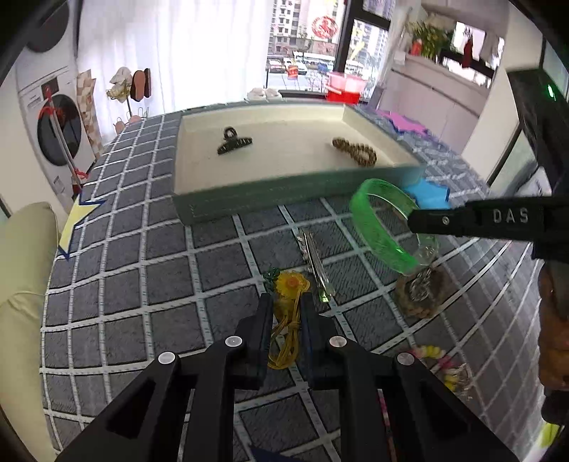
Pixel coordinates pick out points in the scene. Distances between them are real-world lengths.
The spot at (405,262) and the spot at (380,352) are six centimetres apart.
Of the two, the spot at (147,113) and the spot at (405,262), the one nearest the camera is the spot at (405,262).
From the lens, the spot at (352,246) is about eighteen centimetres away.
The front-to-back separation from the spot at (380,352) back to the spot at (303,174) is five centimetres.
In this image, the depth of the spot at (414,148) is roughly thirty-four centimetres.
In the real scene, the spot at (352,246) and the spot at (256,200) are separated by nine centimetres, point to point.
